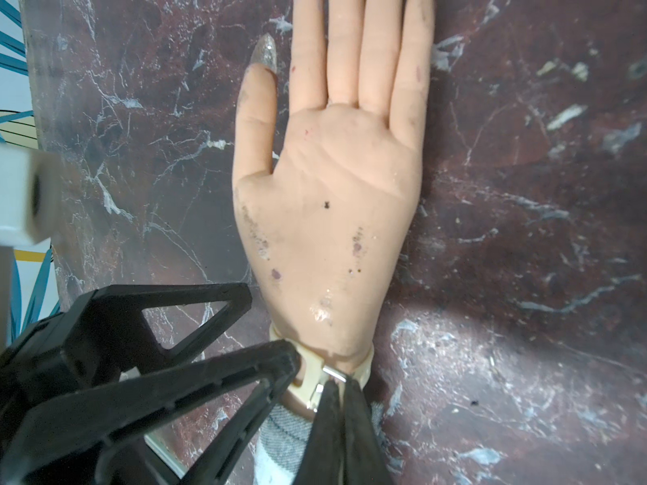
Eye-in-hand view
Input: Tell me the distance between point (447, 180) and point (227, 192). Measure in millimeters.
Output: 150 millimetres
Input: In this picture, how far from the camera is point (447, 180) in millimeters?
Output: 117 millimetres
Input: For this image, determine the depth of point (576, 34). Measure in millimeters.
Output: 88 millimetres
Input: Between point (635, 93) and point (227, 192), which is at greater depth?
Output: point (227, 192)
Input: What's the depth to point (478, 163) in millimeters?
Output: 110 millimetres
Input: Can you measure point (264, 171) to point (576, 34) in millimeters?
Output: 125 millimetres
